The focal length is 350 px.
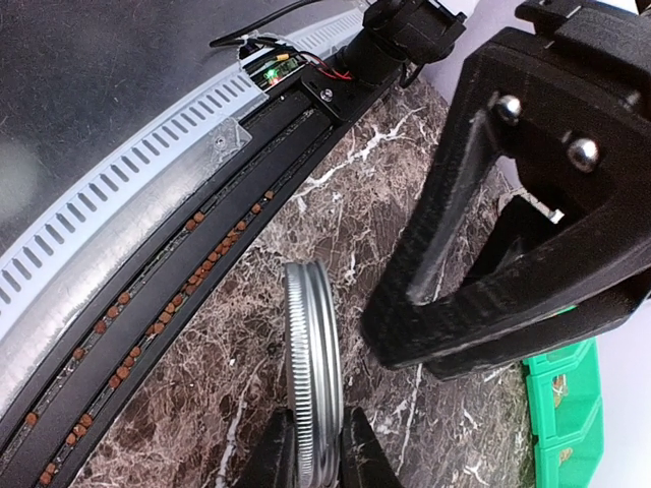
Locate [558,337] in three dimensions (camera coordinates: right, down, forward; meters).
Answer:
(0.066, 0.025, 0.077)

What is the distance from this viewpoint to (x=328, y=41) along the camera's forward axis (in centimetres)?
39.7

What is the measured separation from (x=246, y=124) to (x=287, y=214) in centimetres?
9.1

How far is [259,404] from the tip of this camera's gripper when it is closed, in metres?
0.160

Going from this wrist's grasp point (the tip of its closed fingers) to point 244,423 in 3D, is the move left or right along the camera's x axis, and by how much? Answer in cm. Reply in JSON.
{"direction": "left", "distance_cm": 5.1}

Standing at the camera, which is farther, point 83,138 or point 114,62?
point 114,62

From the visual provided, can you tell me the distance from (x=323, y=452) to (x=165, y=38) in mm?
348

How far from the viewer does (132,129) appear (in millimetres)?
236

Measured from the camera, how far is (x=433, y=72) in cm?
52.2

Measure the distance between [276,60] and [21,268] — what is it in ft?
1.011

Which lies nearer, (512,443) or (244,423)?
(244,423)

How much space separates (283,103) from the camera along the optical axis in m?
0.325

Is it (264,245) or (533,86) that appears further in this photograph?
(264,245)

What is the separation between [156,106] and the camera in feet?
0.824

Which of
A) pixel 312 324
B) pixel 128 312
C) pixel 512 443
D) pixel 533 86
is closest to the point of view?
pixel 533 86

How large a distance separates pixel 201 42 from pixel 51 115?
0.534 feet

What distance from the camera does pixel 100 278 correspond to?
0.199 meters

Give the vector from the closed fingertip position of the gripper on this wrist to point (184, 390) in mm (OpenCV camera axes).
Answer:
(-89, 46, 116)

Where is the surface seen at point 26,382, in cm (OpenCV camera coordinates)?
(-18.0, 8.6, 15.3)

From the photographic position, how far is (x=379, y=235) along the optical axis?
34.3 cm

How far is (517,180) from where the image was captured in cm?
53.7

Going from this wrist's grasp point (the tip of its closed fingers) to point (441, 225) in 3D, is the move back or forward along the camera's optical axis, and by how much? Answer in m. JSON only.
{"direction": "back", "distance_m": 0.017}

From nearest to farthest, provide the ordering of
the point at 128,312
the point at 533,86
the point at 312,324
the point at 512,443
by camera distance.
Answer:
the point at 533,86, the point at 312,324, the point at 128,312, the point at 512,443

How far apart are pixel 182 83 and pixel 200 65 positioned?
1.25 inches

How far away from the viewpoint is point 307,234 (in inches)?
11.74

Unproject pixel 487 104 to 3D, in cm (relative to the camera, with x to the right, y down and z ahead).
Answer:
(4.0, -3.3, 7.1)

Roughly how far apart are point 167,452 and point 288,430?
0.172 meters
